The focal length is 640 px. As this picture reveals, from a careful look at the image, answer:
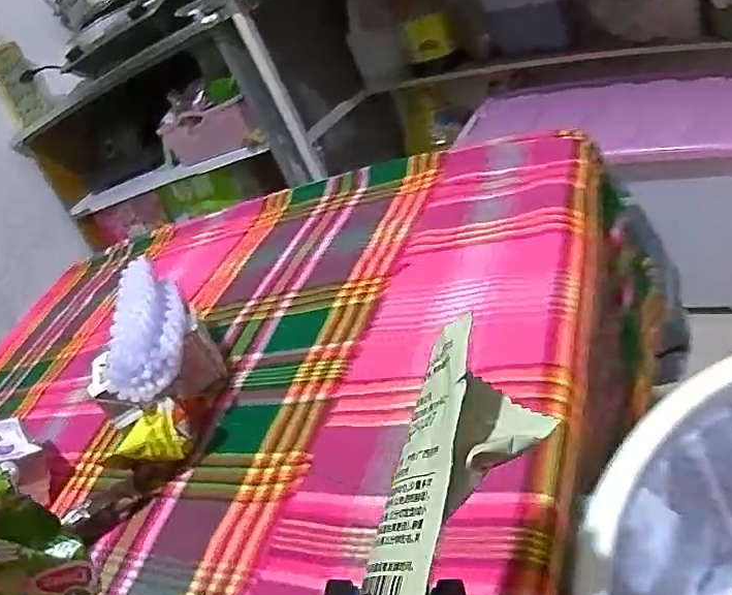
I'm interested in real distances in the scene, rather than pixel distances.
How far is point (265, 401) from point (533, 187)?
216 millimetres

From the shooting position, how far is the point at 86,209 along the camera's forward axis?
1.49 m

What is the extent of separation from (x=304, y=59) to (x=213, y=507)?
1.09 meters

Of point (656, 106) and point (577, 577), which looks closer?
point (577, 577)

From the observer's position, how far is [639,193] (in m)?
0.87

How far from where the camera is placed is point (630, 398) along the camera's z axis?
15.12 inches

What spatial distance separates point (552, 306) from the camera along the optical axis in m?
0.29

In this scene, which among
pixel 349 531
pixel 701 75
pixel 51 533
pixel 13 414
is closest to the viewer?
pixel 51 533

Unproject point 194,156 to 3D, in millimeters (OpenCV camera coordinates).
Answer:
(-343, -297, 1245)

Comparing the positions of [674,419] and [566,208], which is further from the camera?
[566,208]

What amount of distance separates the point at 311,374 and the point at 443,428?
195 millimetres

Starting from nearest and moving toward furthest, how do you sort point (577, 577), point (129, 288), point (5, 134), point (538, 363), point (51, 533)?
point (51, 533) → point (577, 577) → point (538, 363) → point (129, 288) → point (5, 134)

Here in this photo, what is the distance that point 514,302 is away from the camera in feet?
0.99

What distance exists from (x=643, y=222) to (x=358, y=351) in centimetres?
31.7

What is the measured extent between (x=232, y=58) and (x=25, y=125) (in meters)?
0.69

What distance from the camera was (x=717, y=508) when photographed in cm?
26.4

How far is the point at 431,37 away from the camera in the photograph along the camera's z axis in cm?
121.9

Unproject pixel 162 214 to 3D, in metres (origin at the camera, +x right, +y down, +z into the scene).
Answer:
(-0.483, -0.214, 1.473)

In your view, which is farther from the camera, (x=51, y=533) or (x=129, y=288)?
(x=129, y=288)

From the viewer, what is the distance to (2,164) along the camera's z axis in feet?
4.49

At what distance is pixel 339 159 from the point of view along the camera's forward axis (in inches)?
50.21

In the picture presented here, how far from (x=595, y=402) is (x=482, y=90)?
45.68 inches

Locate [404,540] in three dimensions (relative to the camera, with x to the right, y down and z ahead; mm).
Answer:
(7, 46, 115)
